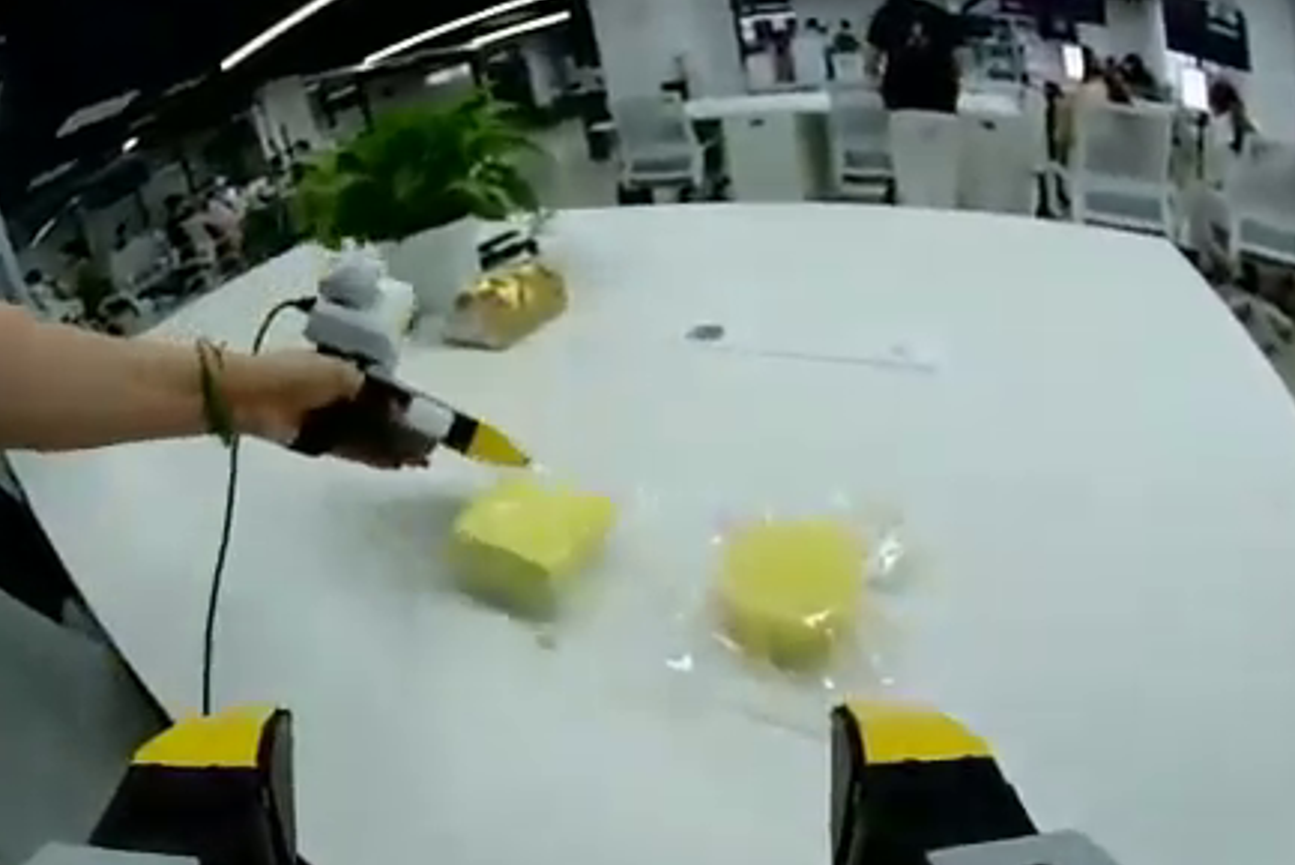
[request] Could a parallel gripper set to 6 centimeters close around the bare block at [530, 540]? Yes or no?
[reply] No
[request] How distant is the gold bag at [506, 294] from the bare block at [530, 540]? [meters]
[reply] 0.436 meters
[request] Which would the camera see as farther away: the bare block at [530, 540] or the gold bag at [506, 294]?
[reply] The gold bag
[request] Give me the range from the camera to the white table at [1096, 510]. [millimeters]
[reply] 318 millimeters
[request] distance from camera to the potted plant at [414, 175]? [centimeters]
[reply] 77.7 centimeters
